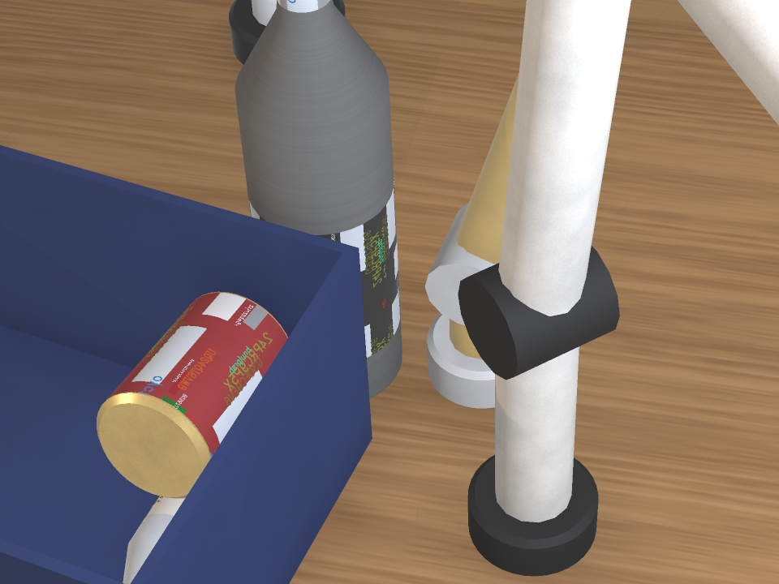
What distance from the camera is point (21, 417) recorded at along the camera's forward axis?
3.969 ft

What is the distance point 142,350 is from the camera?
121.7cm

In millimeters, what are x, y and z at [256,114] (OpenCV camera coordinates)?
(-75, -99, 1050)

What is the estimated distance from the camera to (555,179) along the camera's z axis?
0.885 m

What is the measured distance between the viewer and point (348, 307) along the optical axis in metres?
1.079

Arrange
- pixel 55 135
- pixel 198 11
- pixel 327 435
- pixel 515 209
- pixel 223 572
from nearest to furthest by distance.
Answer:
pixel 515 209
pixel 223 572
pixel 327 435
pixel 55 135
pixel 198 11

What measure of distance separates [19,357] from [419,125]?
350mm

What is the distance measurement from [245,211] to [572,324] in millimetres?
422

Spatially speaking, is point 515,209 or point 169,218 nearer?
point 515,209

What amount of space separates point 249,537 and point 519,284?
8.39 inches

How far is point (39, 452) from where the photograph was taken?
3.901 feet

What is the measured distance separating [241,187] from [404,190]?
11.8cm

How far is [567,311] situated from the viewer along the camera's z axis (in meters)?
0.970

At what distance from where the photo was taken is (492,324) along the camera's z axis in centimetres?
97.8

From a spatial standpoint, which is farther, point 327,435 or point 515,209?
point 327,435

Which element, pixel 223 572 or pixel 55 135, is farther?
pixel 55 135

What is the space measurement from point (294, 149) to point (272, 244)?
65 millimetres

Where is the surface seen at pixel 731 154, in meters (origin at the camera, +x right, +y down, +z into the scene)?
(0.248, -0.100, 1.362)

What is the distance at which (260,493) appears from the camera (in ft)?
3.374

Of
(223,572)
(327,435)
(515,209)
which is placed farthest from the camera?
(327,435)

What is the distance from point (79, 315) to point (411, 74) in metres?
0.358

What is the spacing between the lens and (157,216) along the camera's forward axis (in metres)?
1.114

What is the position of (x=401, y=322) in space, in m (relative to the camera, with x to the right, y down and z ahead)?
(0.008, 0.020, 1.259)
